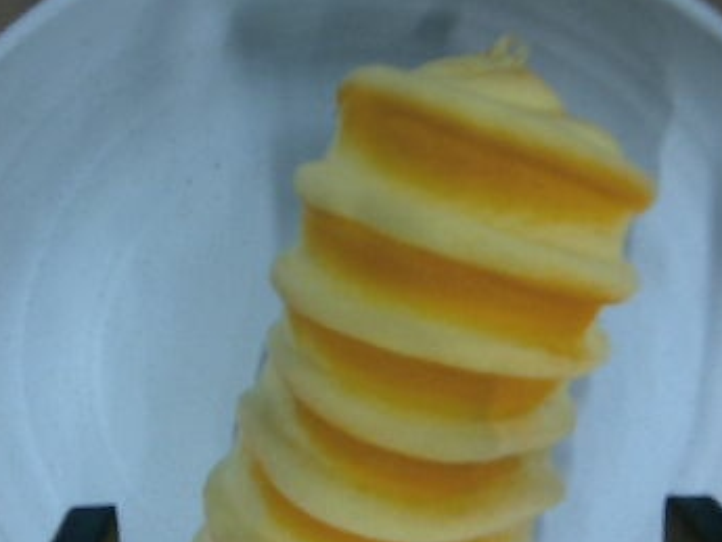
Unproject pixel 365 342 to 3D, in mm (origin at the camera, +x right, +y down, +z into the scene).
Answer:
(1, 12, 164)

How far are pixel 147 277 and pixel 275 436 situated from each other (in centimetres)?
4.9

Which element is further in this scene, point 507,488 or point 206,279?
point 206,279

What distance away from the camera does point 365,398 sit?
6.54 inches

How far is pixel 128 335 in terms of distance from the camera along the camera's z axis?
0.209 metres

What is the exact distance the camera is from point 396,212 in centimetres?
15.9

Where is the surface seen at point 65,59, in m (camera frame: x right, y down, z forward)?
(-0.054, -0.038, 0.172)

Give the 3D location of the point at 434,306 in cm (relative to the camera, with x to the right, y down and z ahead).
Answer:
(1.2, 0.6, 16.0)

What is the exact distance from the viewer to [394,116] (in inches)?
6.32

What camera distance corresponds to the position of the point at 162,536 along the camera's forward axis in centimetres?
22.6

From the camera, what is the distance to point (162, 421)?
21.7 cm

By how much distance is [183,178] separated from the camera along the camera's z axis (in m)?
0.197

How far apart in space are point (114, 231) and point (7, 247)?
0.021 m

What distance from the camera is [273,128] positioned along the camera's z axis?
19.4 cm

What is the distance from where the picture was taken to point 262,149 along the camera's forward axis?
19.5 cm

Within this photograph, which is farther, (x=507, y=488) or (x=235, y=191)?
(x=235, y=191)

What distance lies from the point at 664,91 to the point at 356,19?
59 mm

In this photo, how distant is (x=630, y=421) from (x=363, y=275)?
0.087 metres

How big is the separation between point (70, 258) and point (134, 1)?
61mm

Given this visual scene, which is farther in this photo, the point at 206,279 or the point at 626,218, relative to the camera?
the point at 206,279
